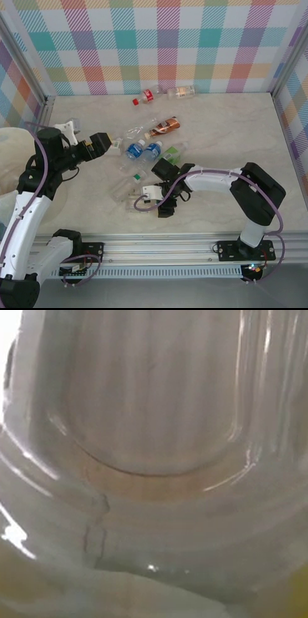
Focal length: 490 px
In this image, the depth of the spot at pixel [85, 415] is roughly 0.103 metres.
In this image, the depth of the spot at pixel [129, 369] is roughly 0.102 metres.
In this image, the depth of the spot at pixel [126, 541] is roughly 0.093 metres.
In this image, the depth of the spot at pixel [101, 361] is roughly 0.101 metres.
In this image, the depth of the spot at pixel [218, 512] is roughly 0.104 metres.
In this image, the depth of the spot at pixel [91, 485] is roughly 0.101 metres.
